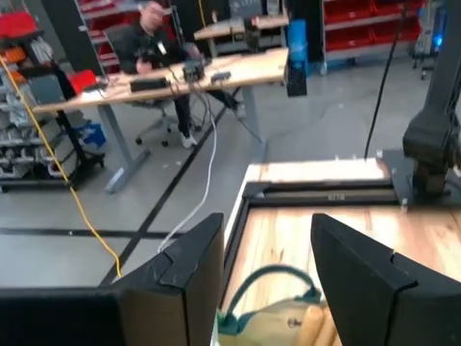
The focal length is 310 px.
- To set a cup down right next to the wooden handle at (314, 313), which side of the image should it go on, left or right?
- Right
- If the left side of the image is trimmed away right up to the gripper, is the wooden handle at (314, 313) removed?
- No
